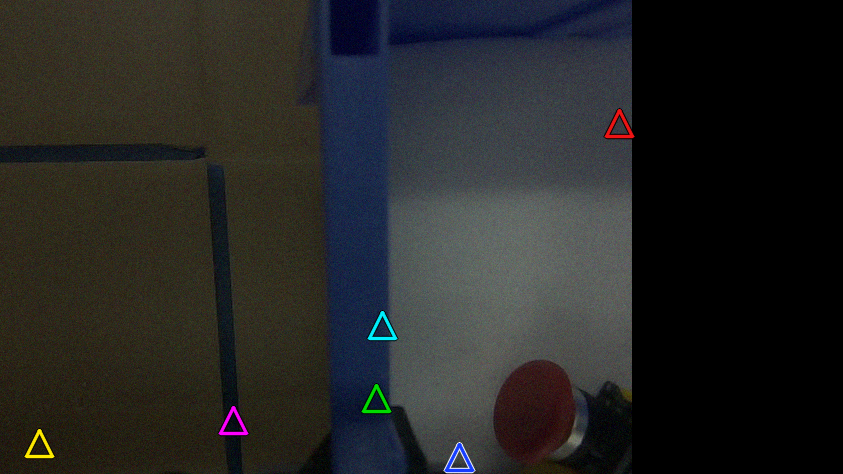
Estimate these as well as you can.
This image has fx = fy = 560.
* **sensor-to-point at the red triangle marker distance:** 30.9 centimeters
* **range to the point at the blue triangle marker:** 33.8 centimeters
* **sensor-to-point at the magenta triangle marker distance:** 37.3 centimeters
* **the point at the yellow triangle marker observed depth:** 37.2 centimeters
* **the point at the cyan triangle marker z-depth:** 10.6 centimeters
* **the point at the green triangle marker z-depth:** 10.9 centimeters
